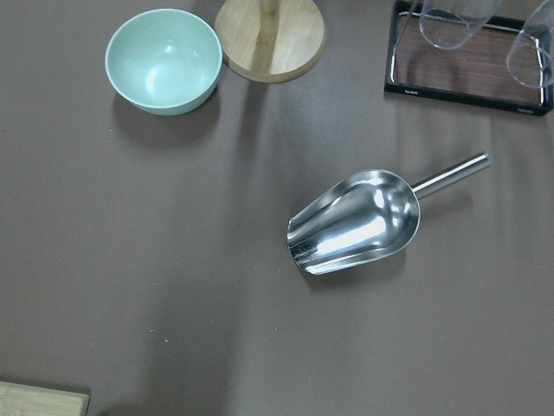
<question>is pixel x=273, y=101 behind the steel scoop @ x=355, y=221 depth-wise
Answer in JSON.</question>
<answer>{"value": true}</answer>
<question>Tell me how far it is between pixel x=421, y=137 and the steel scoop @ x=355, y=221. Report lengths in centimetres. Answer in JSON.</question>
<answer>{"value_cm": 15}</answer>
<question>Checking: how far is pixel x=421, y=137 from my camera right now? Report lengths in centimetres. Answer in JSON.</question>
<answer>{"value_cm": 50}</answer>
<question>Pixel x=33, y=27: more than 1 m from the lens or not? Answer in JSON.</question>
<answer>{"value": false}</answer>
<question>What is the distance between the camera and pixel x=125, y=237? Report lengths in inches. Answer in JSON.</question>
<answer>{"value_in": 18}</answer>
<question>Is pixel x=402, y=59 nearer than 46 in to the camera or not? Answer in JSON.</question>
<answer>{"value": true}</answer>
